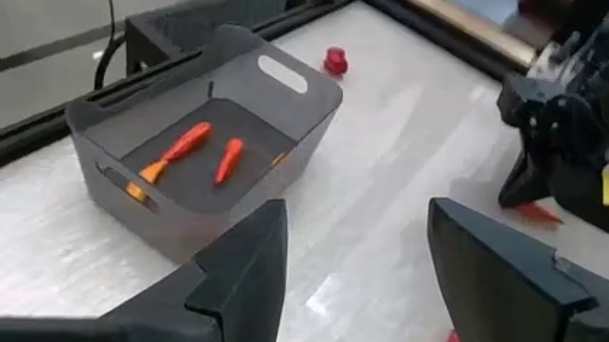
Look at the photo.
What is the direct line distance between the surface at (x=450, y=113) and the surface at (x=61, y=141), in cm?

43.1 cm

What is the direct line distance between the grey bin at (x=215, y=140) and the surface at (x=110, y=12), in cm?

194.6 cm

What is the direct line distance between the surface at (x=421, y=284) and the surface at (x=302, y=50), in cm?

33.0 cm

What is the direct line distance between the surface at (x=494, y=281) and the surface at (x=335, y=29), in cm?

60.7 cm

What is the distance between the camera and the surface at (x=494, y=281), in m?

0.075 m

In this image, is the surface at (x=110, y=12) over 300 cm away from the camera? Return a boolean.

false

